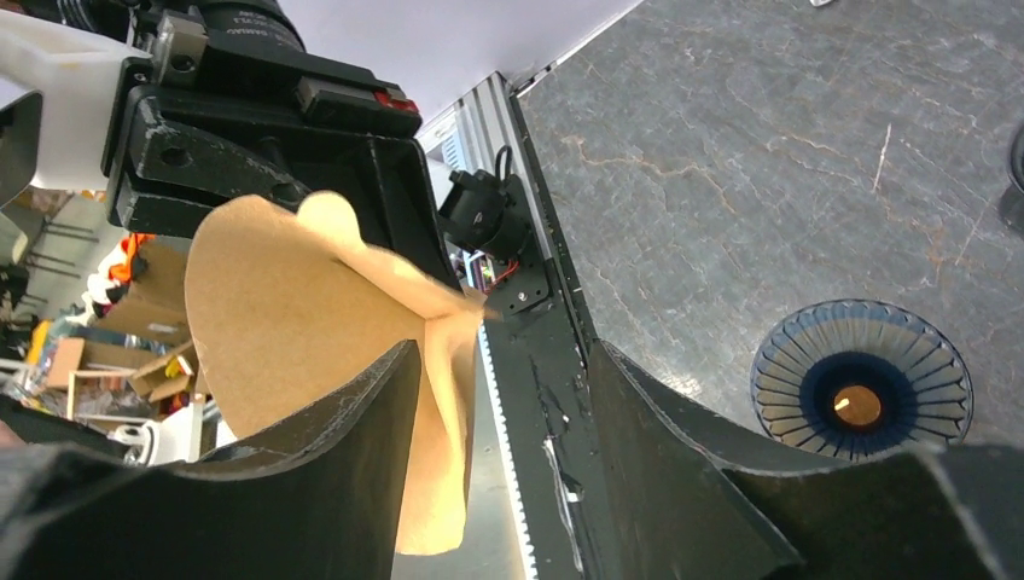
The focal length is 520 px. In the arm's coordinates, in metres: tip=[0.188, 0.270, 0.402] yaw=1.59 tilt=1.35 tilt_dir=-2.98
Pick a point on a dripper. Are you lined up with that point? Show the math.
Dripper: at (860, 377)
Spot straight below the gripper: (755, 463)
Gap right in the picture ~ 0.090 m
Gap up in the picture ~ 0.033 m
Picture right, in the arm's axes = (cos(yaw), sin(yaw)) = (cos(1.59), sin(1.59)) = (-0.019, 1.000)
Picture up, in the arm's axes = (-sin(yaw), cos(yaw)) = (-1.000, -0.019)
Move = gap right * picture right + gap up * picture up = 0.090 * (-0.019, 1.000) + 0.033 * (-1.000, -0.019) = (-0.035, 0.089) m
New position = tip + move = (0.188, 0.270) + (-0.035, 0.089) = (0.153, 0.359) m
Length of the move = sqrt((-0.035)**2 + 0.089**2) = 0.096 m
Lined up (within 0.02 m)? 0.096 >= 0.02, so no
